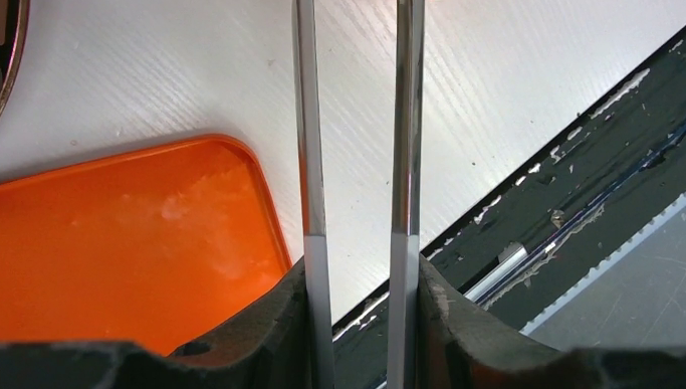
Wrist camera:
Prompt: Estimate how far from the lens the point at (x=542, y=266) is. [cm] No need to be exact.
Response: 31 cm.

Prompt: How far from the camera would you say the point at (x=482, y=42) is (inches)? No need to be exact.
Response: 9 in.

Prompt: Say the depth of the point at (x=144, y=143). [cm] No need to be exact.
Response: 22 cm.

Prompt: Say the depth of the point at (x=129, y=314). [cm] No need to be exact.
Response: 26 cm.

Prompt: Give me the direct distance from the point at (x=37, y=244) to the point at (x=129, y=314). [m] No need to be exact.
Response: 0.06 m.

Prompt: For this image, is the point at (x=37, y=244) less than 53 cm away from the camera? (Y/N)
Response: Y.

